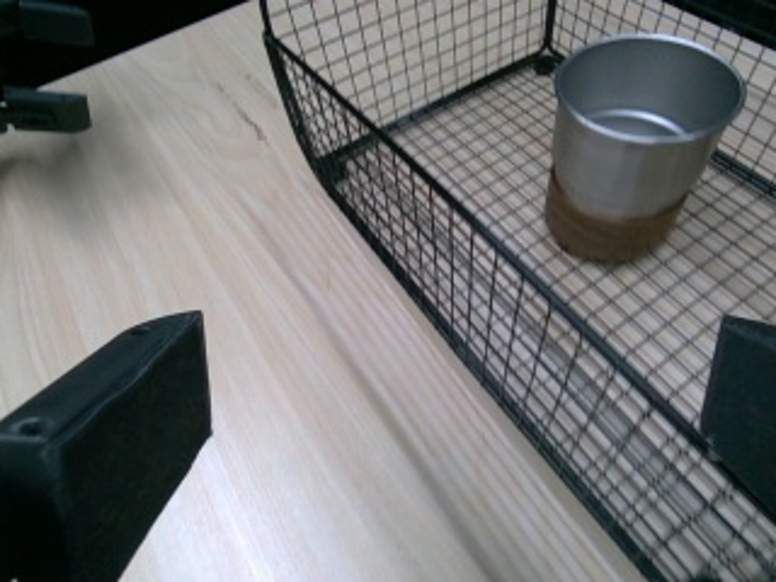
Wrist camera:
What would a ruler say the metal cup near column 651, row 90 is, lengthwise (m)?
0.107
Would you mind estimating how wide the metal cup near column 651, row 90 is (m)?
0.064
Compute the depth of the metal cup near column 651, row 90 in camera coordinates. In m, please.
0.270
